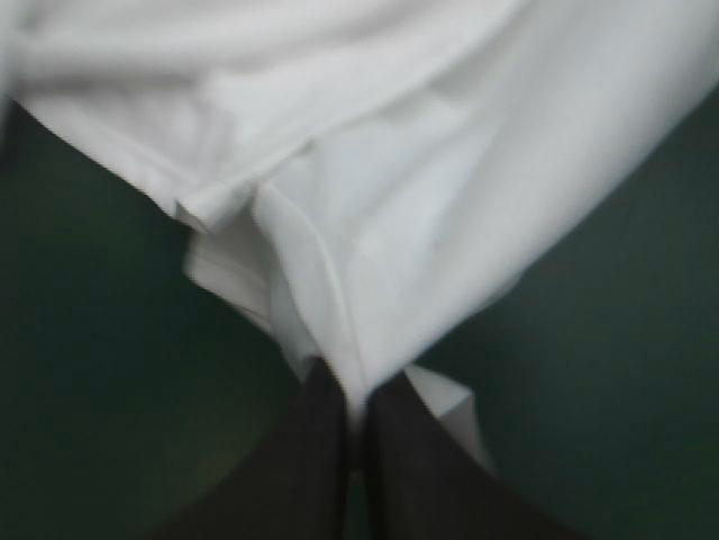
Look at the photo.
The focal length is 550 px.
### How far away does pixel (271,487) sit from the point where this was shot?
3 in

### Distance of pixel (504,487) from the lens?
3 in

### Report the point-to-point distance between pixel (663,210) and pixel (228,486).
11 in

### the depth at pixel (228,486)?
3 in

### Checking: how far is pixel (683,390) from my camera right now?
11 in

### How far away does pixel (525,359) sit from the point where this was shot?
11 in

### Depth of pixel (648,287) from the viewer?
11 in

### From this vantage point, how far off is pixel (663,210)?
11 in

